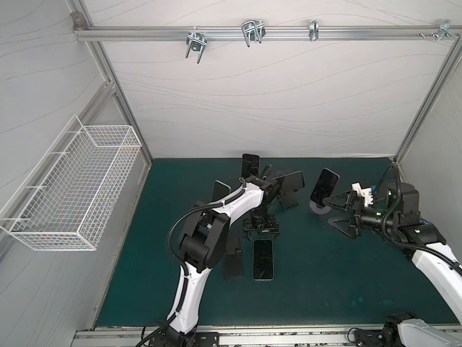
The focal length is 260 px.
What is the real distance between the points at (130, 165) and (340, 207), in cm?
60.2
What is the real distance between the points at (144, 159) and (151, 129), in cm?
16.9
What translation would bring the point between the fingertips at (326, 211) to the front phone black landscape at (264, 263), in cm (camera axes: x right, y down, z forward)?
-17.4, 19.5, 15.4
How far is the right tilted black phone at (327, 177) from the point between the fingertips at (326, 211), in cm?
25.9
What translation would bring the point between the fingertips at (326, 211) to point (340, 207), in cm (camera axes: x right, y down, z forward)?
1.7, -2.0, -8.3
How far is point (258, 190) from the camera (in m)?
0.717
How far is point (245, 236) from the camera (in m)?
0.876
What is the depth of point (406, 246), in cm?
56.7
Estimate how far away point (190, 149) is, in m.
1.205
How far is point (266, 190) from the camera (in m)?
0.748
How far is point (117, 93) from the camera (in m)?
0.967
